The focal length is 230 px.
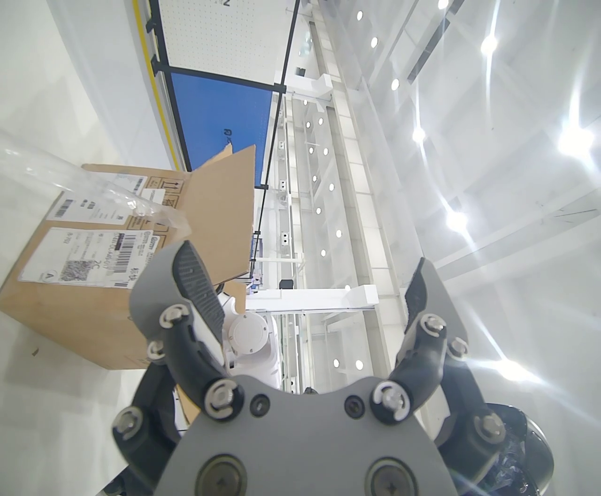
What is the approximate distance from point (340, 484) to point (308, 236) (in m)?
7.423

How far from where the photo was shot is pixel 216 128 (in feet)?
8.003

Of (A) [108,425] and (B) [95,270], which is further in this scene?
(A) [108,425]

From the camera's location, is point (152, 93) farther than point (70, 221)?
Yes

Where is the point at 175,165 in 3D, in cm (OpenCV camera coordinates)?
(-160.1, -100.8, 267.7)

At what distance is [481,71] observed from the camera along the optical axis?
131.21 inches

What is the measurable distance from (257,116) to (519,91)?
3717mm

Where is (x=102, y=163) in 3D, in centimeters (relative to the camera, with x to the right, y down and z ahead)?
(-35.4, -14.6, 36.8)

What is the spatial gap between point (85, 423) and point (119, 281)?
0.307 m

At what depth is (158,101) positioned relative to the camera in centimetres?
202.9

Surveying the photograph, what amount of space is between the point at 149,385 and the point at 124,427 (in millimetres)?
14

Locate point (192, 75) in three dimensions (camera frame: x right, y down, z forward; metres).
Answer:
(-1.043, -1.567, 1.953)

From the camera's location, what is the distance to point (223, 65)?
6.256 ft

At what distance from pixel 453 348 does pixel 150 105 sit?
2630mm

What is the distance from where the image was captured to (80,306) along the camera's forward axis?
22.9 centimetres

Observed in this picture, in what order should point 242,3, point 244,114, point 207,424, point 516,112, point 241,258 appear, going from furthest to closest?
point 516,112 > point 244,114 > point 242,3 > point 241,258 > point 207,424

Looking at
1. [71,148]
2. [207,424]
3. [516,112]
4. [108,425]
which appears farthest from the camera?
[516,112]

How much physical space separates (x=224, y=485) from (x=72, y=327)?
13.67 inches

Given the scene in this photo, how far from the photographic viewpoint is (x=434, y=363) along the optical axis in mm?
68

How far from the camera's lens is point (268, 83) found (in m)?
2.064

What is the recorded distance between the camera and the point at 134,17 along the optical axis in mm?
1427

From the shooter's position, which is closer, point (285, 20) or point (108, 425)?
point (108, 425)

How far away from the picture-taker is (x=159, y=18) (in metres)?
1.570
